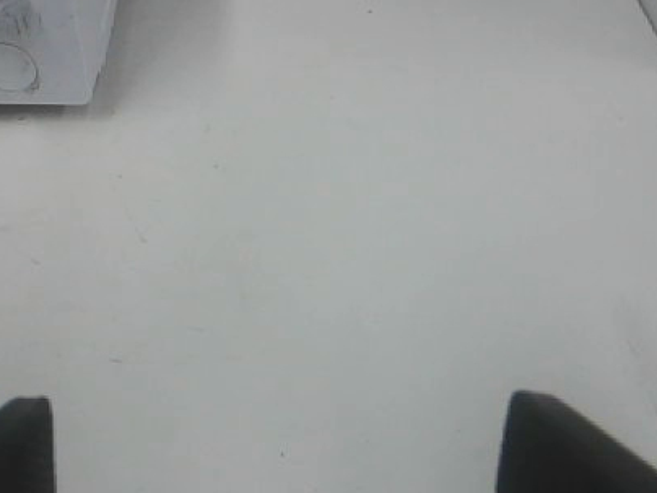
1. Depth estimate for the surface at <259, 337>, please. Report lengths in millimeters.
419
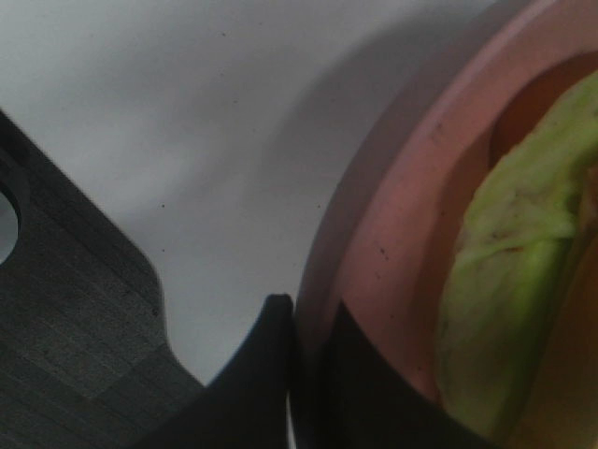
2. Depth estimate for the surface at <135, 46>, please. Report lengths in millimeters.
178
